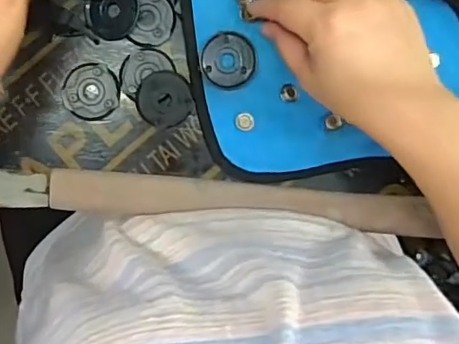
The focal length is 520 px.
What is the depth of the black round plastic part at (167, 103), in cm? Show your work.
Opposite edges: (134, 99), (193, 99)
Real size ≈ 4.4 cm
Size in the image = 193 − 134 = 59 px
Distance = focal length × real size / size in the image = 520 × 4.4 / 59 = 38.8 cm
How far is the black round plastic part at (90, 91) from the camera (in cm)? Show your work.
Opposite edges: (90, 63), (90, 121)
Real size ≈ 4.4 cm
Size in the image = 121 − 63 = 58 px
Distance = focal length × real size / size in the image = 520 × 4.4 / 58 = 39.4 cm
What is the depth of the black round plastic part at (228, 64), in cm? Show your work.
Opposite edges: (228, 32), (228, 89)
Real size ≈ 4.3 cm
Size in the image = 89 − 32 = 57 px
Distance = focal length × real size / size in the image = 520 × 4.3 / 57 = 39.2 cm
